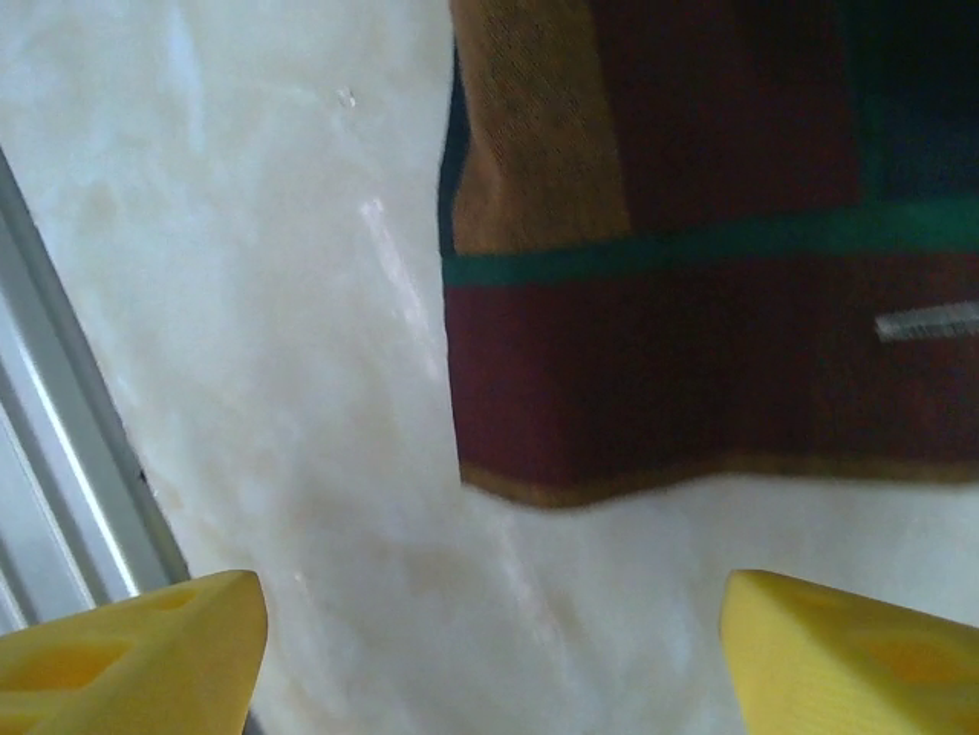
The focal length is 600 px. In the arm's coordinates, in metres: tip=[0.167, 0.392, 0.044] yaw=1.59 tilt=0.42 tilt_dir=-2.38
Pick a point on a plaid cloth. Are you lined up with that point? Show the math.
Plaid cloth: at (709, 215)
Where the gripper would land: (538, 523)
Error right in the picture ≈ 0.029 m
Error up in the picture ≈ 0.059 m
Picture right, in the arm's axes = (cos(yaw), sin(yaw)) = (cos(1.59), sin(1.59)) = (-0.019, 1.000)
Picture up, in the arm's axes = (-sin(yaw), cos(yaw)) = (-1.000, -0.019)
Move = error right × picture right + error up × picture up = 0.029 × (-0.019, 1.000) + 0.059 × (-1.000, -0.019) = (-0.060, 0.028) m
Target = tip + move = (0.167, 0.392) + (-0.060, 0.028) = (0.107, 0.420) m
Length of the move = √((-0.060)² + 0.028²) = 0.066 m
Lined up (within 0.02 m)? 0.066 ≥ 0.02, so no
